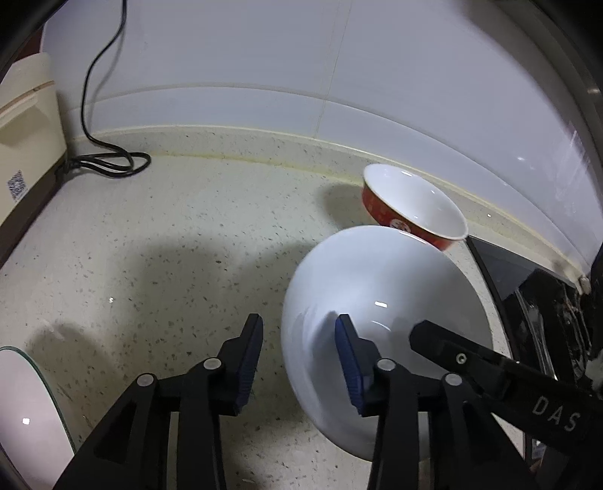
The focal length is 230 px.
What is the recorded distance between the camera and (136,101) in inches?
7.57

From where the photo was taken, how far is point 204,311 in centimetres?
13.1

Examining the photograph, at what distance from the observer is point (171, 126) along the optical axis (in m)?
0.225

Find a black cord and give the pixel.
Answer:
(109,163)

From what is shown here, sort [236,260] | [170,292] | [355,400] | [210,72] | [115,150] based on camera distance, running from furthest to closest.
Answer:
[115,150], [210,72], [236,260], [170,292], [355,400]

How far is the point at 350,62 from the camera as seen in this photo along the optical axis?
0.581 ft

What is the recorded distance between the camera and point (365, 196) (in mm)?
164

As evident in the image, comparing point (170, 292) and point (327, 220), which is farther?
point (327, 220)

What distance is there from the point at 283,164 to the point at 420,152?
6.96 inches

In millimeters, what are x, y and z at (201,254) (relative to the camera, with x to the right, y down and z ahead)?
(-71, -3, 158)

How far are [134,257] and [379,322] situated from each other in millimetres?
179

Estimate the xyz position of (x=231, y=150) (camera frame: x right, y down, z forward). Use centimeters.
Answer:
(-8.0, -12.9, 25.0)

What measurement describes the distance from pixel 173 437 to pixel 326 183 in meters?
0.268

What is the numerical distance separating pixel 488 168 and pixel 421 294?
0.292m

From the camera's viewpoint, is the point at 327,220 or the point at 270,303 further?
the point at 327,220

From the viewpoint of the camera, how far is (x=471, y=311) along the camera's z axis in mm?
106

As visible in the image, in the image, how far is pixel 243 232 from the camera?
0.181m

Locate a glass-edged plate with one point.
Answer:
(26,410)

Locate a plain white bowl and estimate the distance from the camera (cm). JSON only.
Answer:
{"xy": [384, 297], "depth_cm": 13.6}

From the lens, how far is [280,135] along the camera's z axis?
9.48 inches
